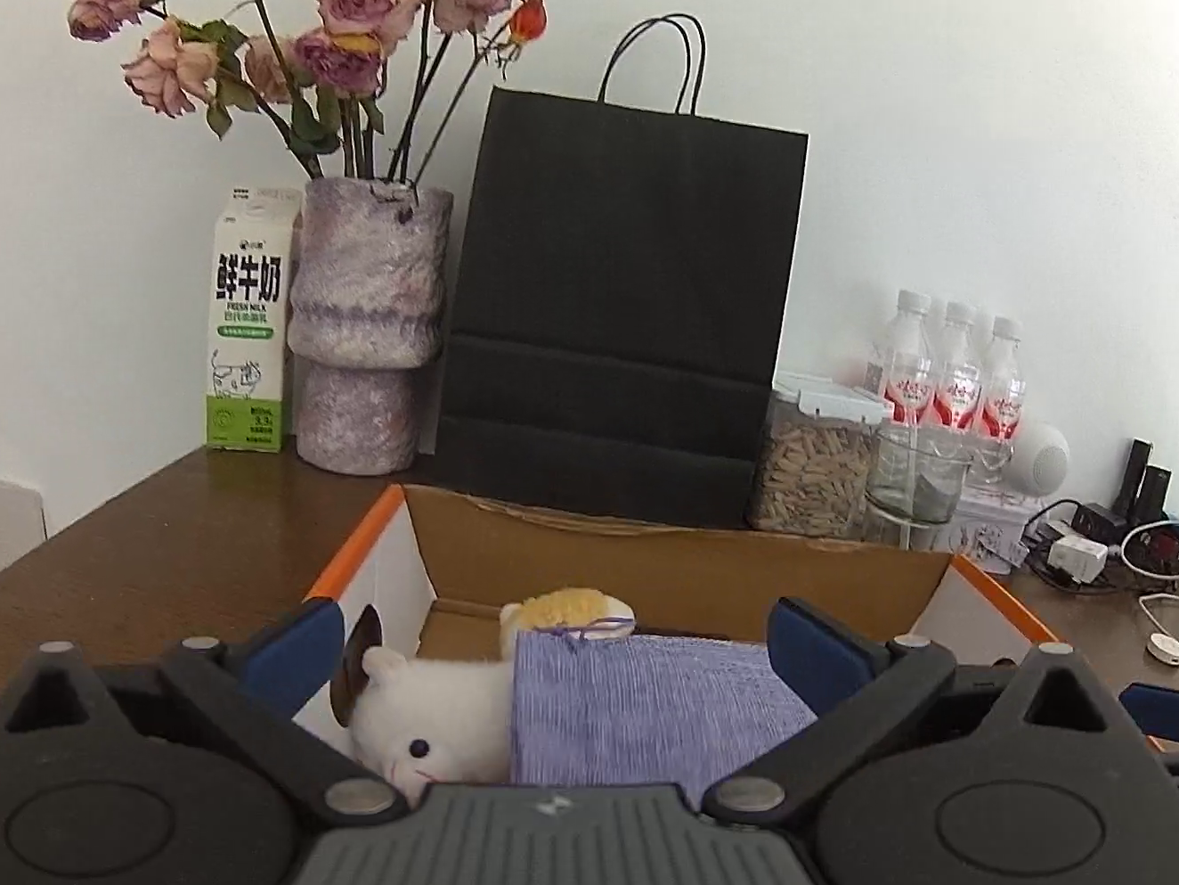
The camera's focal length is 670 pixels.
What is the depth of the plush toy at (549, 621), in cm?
29.9
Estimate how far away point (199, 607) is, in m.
0.320
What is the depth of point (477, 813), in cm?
5.7
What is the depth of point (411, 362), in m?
0.524
